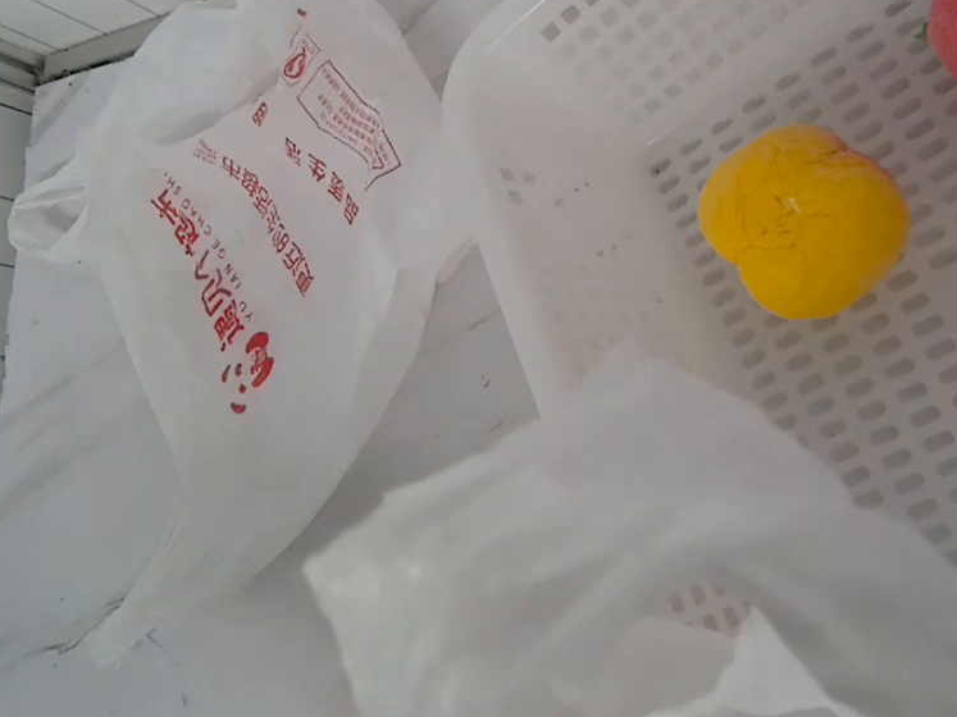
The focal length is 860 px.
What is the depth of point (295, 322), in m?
0.532
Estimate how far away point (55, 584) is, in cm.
68.1
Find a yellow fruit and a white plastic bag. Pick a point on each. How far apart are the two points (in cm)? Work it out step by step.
Yellow fruit: pixel (806, 217), depth: about 30.9 cm
White plastic bag: pixel (242, 201), depth: about 57.6 cm
Difference in the image plane: about 26.3 cm
Depth difference = 57.6 - 30.9 = 26.7 cm
Total distance = sqrt(difference in the image plane^2 + depth difference^2) = sqrt(26.3^2 + 26.7^2) = 37.5 cm
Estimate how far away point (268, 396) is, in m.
0.538
